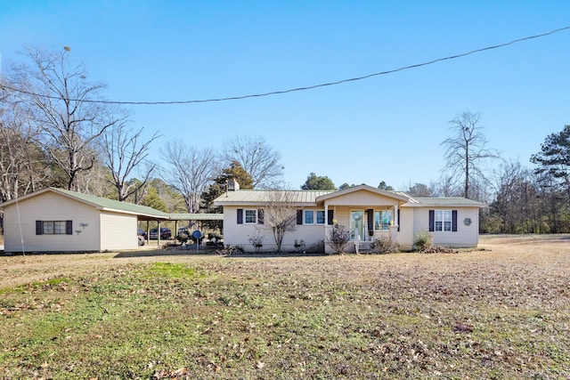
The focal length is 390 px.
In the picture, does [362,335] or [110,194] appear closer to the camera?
[362,335]

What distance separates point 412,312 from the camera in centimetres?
648

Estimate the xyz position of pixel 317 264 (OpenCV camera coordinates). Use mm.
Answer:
(1183, 2723, 14023)

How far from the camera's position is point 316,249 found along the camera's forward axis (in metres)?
20.3

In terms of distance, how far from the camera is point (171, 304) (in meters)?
7.14

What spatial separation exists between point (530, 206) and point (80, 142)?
4290 cm

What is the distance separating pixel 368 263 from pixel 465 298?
658 cm

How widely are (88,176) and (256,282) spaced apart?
1270 inches

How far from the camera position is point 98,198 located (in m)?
23.5

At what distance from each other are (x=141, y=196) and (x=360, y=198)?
105ft

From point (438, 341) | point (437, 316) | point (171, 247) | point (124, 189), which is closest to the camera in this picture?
point (438, 341)

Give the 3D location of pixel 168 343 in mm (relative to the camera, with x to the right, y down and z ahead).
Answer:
(-1496, 1972, 4961)

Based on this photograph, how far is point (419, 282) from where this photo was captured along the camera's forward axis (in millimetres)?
9547

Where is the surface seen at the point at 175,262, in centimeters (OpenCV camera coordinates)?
(-427, 282, 1509)

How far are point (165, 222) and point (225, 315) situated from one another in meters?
44.7

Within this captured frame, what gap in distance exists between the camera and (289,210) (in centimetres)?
1994

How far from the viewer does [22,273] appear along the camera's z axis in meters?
12.1

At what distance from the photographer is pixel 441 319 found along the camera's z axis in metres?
6.02

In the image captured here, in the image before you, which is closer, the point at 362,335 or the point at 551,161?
the point at 362,335

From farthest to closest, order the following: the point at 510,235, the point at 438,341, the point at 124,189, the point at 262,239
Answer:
the point at 124,189
the point at 510,235
the point at 262,239
the point at 438,341

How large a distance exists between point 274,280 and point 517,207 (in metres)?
36.4

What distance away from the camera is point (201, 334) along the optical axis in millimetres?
5336

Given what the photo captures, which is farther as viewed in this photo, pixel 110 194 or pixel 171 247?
pixel 110 194
